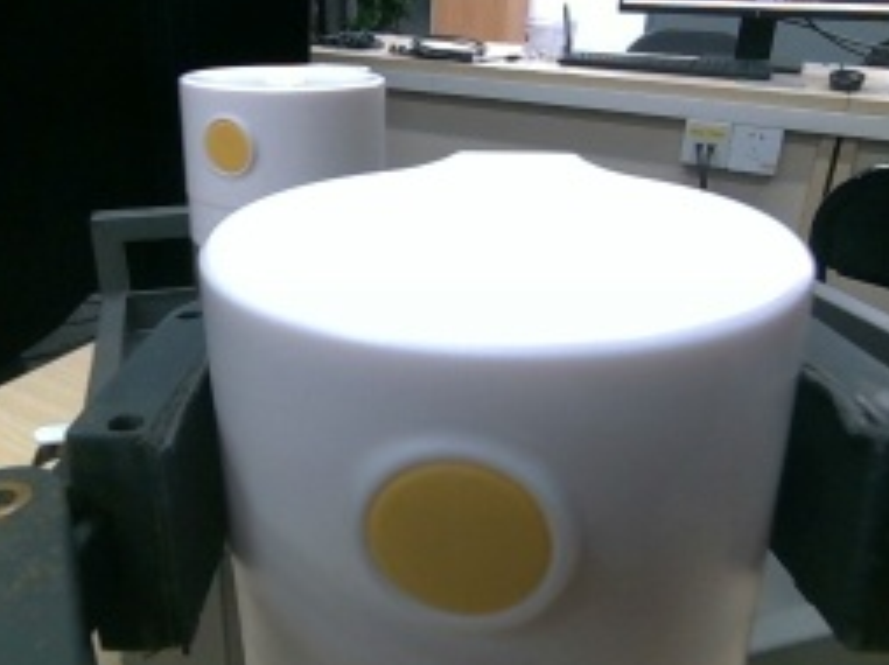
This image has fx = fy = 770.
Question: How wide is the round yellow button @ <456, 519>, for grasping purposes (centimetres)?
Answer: 1.5 centimeters

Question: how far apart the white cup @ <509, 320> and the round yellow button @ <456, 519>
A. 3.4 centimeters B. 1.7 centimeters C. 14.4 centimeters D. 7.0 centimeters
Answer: B

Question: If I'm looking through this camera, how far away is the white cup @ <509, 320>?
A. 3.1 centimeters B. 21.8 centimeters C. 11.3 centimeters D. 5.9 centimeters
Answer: D

